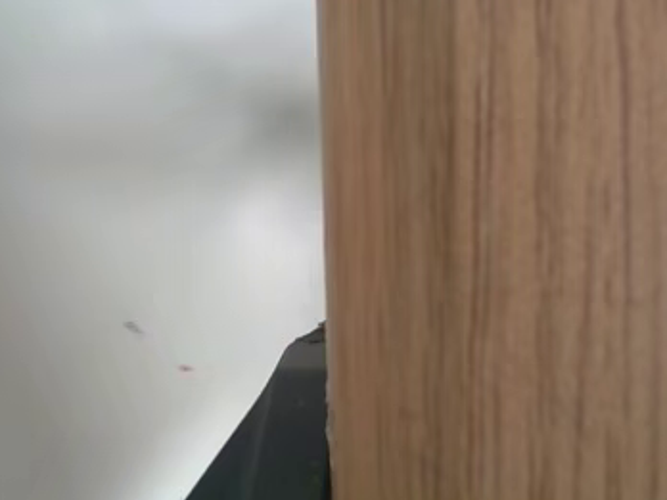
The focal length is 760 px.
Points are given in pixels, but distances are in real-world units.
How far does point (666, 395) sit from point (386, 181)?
0.083ft

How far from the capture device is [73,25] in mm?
285

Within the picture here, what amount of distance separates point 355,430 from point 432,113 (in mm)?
24

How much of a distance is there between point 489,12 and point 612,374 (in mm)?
27

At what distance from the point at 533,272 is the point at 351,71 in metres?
0.020

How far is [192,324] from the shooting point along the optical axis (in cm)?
26.6

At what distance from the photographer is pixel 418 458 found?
0.176 ft

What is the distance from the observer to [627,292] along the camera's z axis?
52 millimetres

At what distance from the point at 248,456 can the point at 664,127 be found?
4.5cm

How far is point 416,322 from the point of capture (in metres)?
0.054

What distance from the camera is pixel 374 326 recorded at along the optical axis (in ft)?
0.179

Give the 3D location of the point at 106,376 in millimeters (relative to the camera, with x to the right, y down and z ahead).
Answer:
(-66, 37, 227)

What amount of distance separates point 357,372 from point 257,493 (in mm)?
18

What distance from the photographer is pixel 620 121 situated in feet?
0.172

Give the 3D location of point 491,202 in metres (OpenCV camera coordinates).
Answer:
(0.011, -0.003, 0.053)

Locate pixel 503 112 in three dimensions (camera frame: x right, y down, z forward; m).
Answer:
(0.012, -0.010, 0.053)

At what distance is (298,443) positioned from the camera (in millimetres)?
68

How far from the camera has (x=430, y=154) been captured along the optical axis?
5.4 centimetres
